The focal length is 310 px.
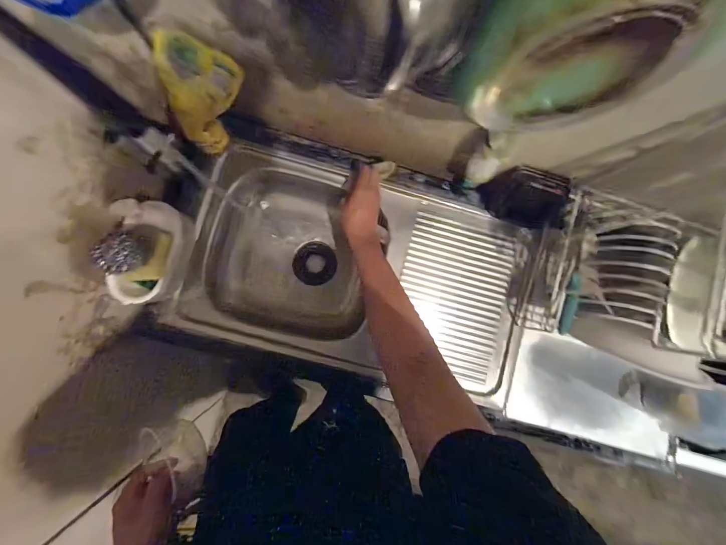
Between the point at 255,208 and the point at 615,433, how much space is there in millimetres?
976

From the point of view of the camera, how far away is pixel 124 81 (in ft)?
1.76

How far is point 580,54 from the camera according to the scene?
0.863 feet

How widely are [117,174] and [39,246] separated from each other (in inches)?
6.36

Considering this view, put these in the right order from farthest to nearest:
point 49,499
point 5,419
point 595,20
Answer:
point 49,499, point 5,419, point 595,20

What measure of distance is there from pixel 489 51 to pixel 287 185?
573mm

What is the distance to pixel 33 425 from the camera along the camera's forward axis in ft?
1.84

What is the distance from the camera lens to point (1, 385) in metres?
0.52

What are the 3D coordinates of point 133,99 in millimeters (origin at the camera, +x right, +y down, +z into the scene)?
(-410, -309, 562)

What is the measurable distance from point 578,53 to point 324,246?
0.61 m

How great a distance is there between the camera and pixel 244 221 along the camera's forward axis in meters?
0.73

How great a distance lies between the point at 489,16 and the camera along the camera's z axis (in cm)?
24.7

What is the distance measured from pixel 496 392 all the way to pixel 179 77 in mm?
880

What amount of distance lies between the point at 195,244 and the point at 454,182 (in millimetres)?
577

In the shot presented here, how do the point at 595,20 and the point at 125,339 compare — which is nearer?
the point at 595,20

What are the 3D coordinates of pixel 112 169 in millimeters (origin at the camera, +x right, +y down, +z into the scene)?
(-425, -174, 533)

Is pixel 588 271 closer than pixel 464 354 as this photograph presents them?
Yes

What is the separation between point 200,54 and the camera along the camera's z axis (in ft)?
1.72

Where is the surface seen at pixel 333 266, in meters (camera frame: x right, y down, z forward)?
(-0.075, -0.016, 0.789)

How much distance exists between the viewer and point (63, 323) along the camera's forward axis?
524 millimetres

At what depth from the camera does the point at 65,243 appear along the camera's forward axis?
19.41 inches

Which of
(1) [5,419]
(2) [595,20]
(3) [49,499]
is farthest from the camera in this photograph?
(3) [49,499]

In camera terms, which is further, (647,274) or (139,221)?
(647,274)
